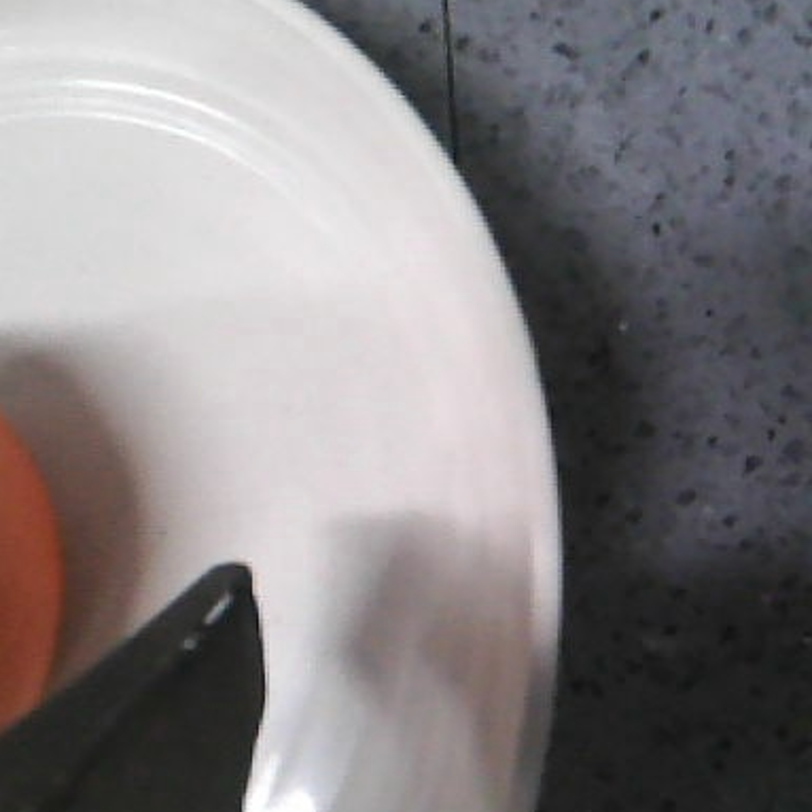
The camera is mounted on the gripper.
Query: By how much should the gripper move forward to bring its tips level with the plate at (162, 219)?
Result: 61 millimetres
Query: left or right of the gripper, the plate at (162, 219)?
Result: Left
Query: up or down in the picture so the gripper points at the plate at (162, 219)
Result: Up
